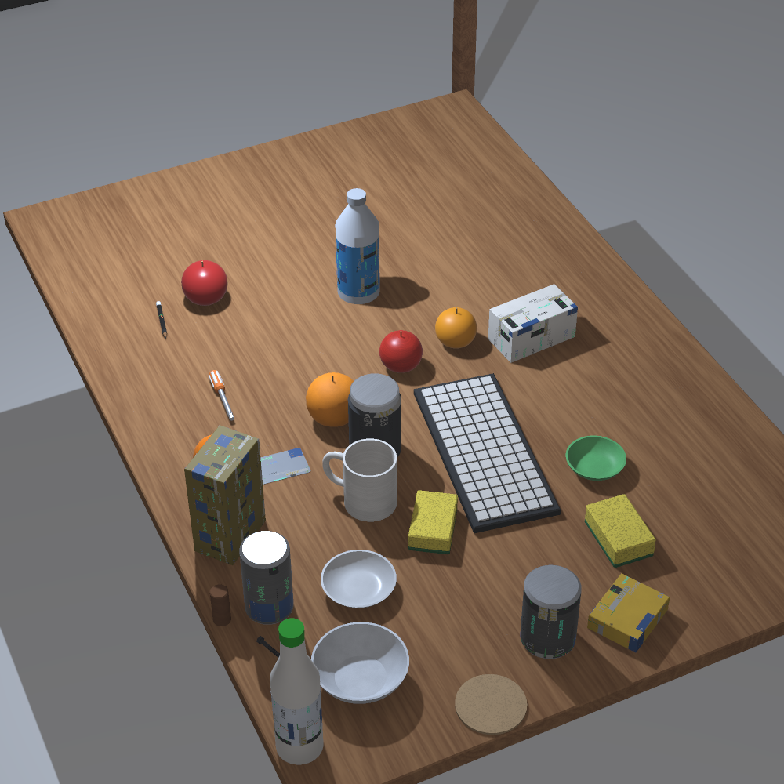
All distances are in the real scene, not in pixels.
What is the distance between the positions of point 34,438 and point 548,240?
4.194 ft

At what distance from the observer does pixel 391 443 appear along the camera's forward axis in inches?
95.88

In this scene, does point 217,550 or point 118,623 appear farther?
point 118,623

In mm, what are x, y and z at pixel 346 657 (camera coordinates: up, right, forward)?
(-349, -60, 2200)

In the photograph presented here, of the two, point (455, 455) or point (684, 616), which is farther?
point (455, 455)

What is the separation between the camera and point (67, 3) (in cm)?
485.2

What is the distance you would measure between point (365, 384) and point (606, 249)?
631 mm

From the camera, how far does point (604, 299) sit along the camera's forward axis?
274.1 cm

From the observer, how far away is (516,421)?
2.513m

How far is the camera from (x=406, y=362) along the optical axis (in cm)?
257.6

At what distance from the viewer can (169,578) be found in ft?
10.664

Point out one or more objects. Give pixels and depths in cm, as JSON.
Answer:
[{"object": "bowl", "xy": [361, 662], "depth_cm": 219.6}, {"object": "bottle", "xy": [295, 698], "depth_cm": 199.1}]

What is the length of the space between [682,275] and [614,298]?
1.230 meters

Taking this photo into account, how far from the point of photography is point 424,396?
2.549 meters

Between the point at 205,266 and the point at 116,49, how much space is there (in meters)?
2.163

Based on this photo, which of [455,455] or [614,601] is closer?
[614,601]

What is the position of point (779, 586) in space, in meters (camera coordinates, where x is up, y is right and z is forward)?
(-0.266, 0.532, 2.293)

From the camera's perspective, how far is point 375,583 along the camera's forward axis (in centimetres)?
229.4
